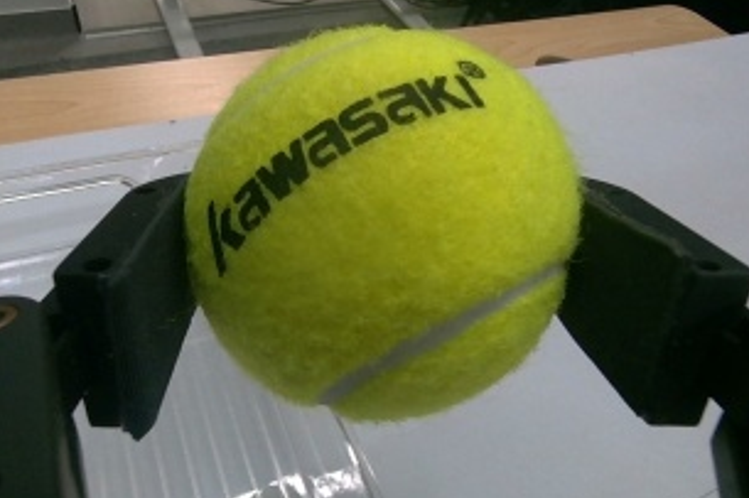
The width of the tennis ball is 53 millimetres.
The range from the camera to the tennis ball is 60 millimetres.
